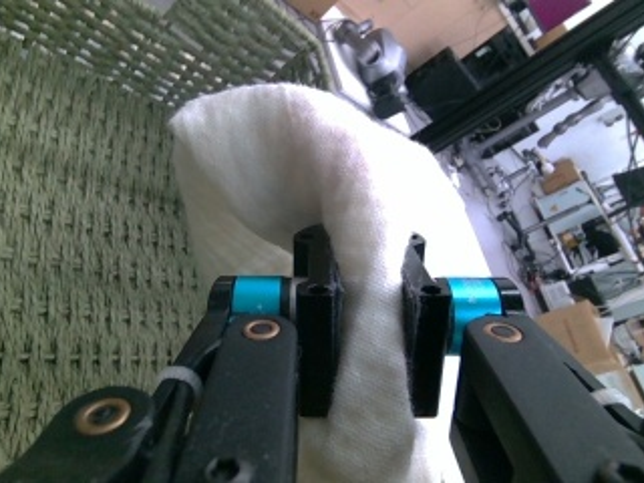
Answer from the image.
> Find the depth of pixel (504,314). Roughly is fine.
The distance from the camera to pixel (504,314) comes out to 81 millimetres.
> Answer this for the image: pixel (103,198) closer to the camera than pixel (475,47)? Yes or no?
yes
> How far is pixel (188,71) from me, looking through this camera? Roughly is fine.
Relative to the camera, pixel (188,71) sits at a depth of 298 millimetres.
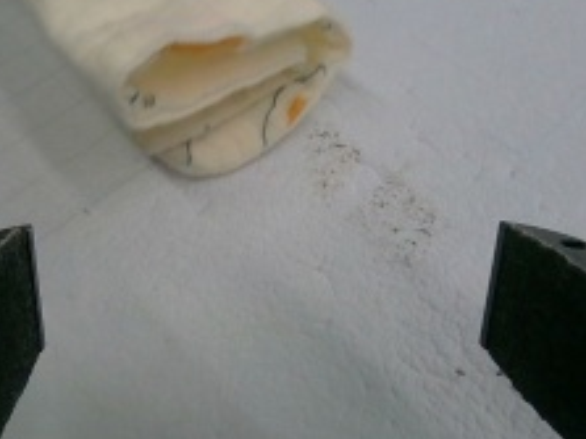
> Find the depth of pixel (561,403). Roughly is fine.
The distance from the camera to pixel (561,403) comes out to 88 millimetres.
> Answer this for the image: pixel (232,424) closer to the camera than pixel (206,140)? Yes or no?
yes
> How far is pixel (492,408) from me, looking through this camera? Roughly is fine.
Relative to the camera, pixel (492,408) sits at a depth of 136 millimetres.
